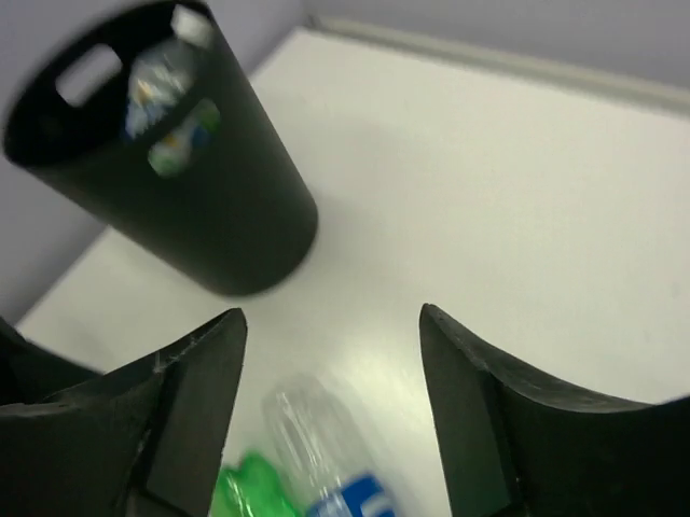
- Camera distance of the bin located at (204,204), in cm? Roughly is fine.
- About 35 cm from the camera.
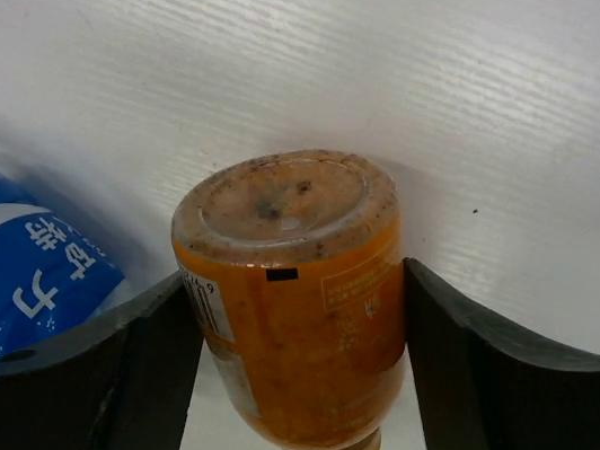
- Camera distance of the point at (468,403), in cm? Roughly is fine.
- About 8 cm from the camera.
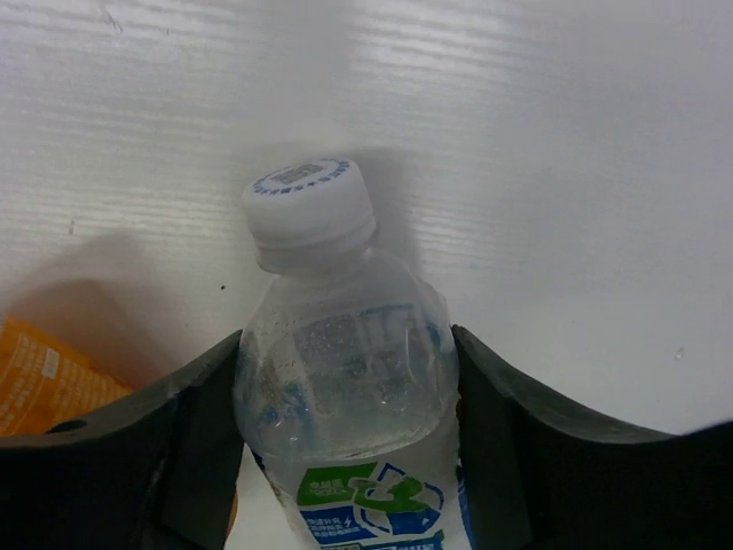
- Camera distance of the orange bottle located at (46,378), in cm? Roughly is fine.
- About 13 cm from the camera.
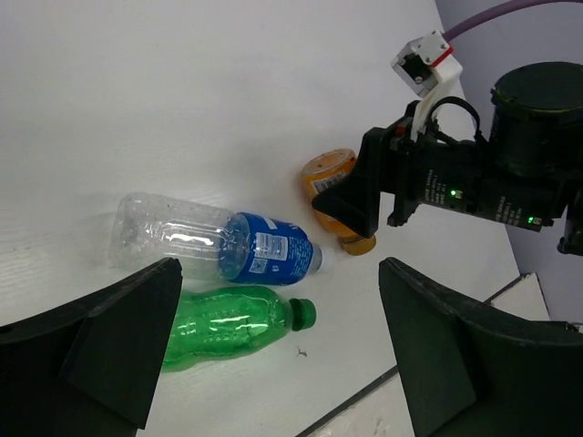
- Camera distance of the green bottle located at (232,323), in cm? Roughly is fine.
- About 29 cm from the camera.
